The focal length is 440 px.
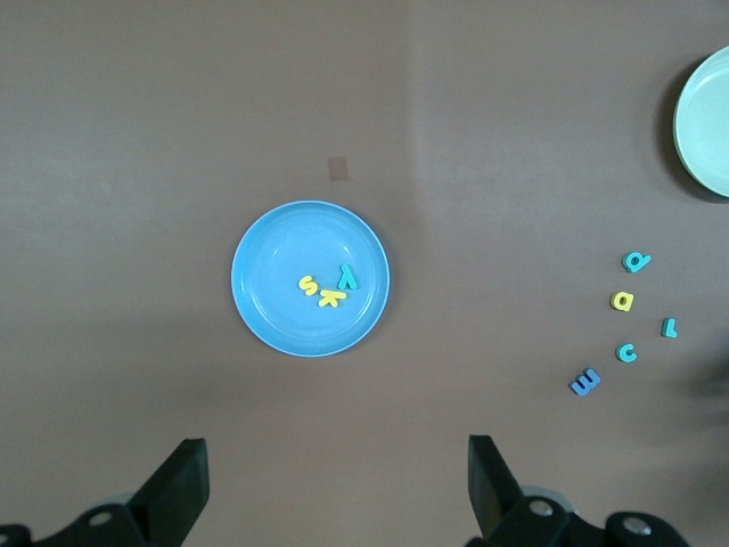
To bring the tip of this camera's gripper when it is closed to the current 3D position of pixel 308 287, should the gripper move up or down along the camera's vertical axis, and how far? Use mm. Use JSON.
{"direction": "up", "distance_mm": 50}

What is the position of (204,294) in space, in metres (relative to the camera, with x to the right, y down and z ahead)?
(-0.214, 0.021, 0.576)

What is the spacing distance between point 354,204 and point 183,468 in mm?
470

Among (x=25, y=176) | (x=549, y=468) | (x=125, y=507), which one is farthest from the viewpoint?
(x=549, y=468)

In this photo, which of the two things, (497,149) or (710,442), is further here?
(710,442)

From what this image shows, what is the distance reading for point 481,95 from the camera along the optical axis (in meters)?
0.565

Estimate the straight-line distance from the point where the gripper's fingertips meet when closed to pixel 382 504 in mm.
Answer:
513

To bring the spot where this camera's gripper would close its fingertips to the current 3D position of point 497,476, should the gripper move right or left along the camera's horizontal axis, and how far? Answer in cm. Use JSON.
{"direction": "right", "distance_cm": 4.6}

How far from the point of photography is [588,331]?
1.963 feet

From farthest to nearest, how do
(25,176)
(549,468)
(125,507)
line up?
1. (549,468)
2. (25,176)
3. (125,507)

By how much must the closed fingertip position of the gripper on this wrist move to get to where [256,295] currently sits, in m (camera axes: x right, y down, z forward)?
(-0.133, -0.040, 0.404)

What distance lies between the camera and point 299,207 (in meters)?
0.553

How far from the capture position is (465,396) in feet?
1.971

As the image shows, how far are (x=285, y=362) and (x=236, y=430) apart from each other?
11.5cm

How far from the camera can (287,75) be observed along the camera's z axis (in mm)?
554

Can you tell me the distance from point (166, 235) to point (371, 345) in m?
0.303

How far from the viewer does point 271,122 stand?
1.833 feet

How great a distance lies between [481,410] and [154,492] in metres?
0.547

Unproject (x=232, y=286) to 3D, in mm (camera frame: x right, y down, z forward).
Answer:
(-169, 10, 551)

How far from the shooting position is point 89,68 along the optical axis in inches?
21.46

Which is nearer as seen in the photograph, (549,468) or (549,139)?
(549,139)

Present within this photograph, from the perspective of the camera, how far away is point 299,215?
0.560 metres

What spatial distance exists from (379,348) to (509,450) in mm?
233

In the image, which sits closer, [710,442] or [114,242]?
[114,242]

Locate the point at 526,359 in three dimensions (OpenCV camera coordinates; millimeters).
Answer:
(216, 110, 599)

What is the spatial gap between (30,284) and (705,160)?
0.893 m

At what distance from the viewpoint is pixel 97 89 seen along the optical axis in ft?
1.797
